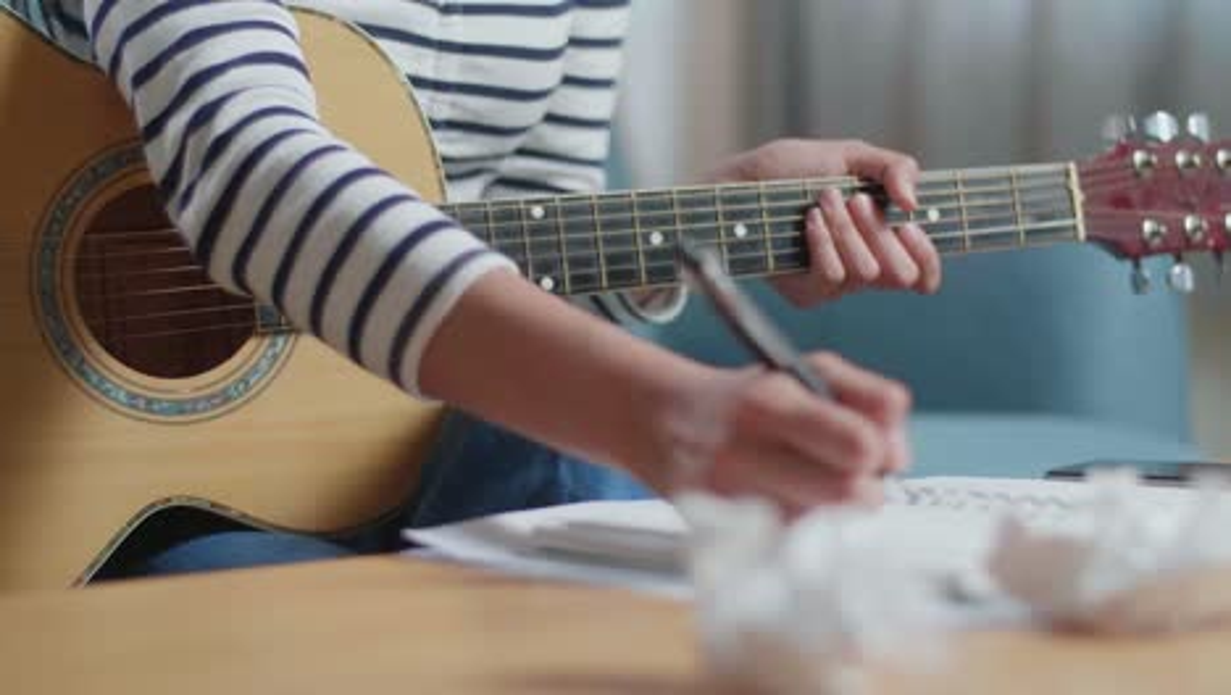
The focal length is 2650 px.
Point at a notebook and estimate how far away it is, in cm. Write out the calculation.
Location: (658, 533)
Edge pixels: (414, 540), (1187, 493)
Size in the image = √((1187 - 414)² + (540 - 493)²) = 774 px
Actual size ≈ 32.1 cm
Depth = focal length · actual size / size in the image = 2650 · 32.1 / 774 = 109.9 cm
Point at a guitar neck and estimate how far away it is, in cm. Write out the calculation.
Location: (758, 222)
Edge pixels: (448, 211), (1079, 201)
Size in the image = √((1079 - 448)² + (211 - 201)²) = 631 px
Actual size ≈ 35.5 cm
Depth = focal length · actual size / size in the image = 2650 · 35.5 / 631 = 149.1 cm
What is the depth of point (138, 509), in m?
1.418
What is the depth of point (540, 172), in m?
1.712
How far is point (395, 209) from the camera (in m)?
1.128
